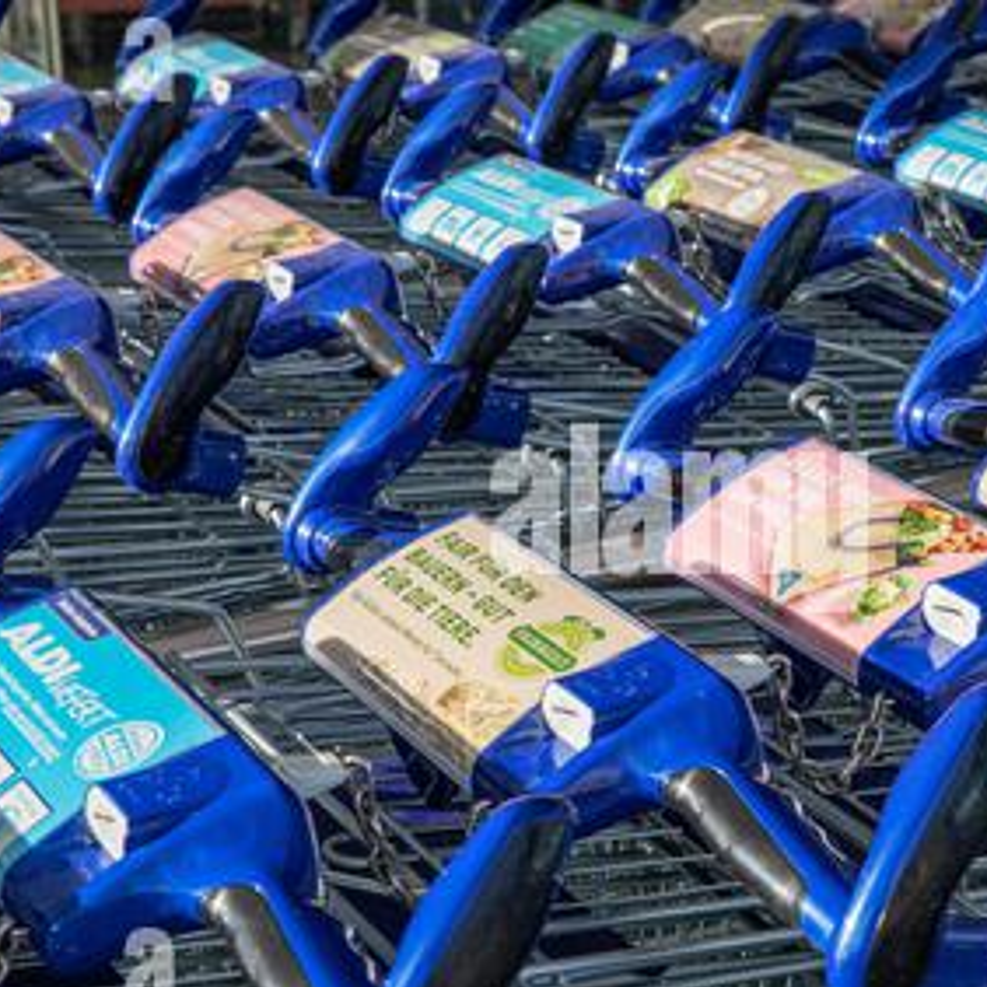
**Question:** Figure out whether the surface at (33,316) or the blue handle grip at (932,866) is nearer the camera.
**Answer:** the blue handle grip at (932,866)

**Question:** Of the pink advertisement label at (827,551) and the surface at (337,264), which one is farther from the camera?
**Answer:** the surface at (337,264)

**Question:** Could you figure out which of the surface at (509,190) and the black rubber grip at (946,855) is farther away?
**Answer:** the surface at (509,190)

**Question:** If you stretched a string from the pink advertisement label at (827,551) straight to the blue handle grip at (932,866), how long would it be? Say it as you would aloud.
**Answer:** thirty-eight centimetres

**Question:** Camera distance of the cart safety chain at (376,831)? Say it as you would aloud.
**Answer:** one hundred eighty-five centimetres

